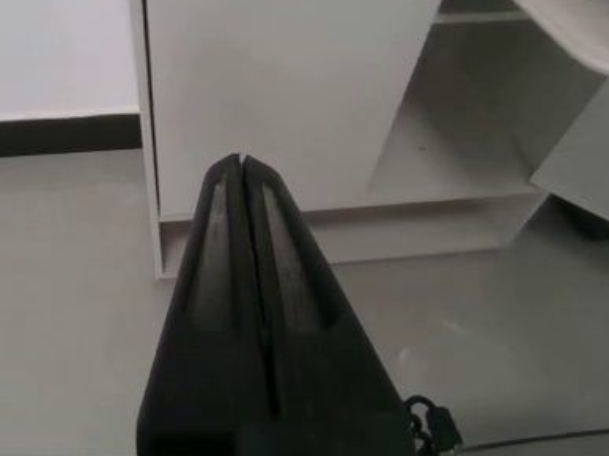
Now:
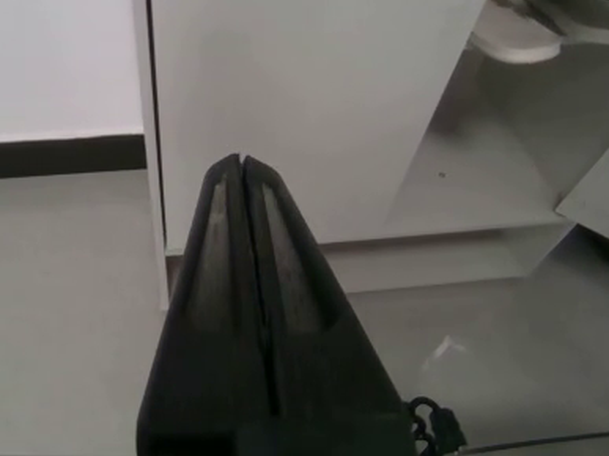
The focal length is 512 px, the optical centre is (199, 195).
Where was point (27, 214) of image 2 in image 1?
[26, 191]
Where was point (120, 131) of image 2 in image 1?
[116, 110]
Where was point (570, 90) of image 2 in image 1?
[541, 66]
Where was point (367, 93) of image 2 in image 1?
[345, 59]
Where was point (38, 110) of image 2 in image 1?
[36, 90]
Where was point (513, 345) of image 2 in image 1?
[491, 311]
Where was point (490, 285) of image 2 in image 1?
[469, 256]
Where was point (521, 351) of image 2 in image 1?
[498, 317]
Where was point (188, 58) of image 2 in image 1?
[178, 23]
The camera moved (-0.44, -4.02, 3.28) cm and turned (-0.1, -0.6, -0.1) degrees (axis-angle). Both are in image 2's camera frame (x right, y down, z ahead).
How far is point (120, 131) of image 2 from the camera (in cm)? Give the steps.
In image 1: (116, 110)
Lens distortion: small
With the camera's turn undone = (116, 110) rotated by (0.1, 0.6, 0.1) degrees = (122, 109)
Shift in y = 109 - 131 = -22 px
Pixels from centre = 109 - 195 = -86 px
Depth = (focal length * move down - pixels from centre * move ahead) / shift = (512 * (-4.02) - (-86) * 3.28) / (-22) = (-2058.24 - (-282.08)) / (-22) = -1776.16 / (-22) = 80.7 cm
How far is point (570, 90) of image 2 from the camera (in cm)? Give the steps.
In image 1: (541, 66)
Lens distortion: too large to triangulate
Estimated depth: about 64.0 cm
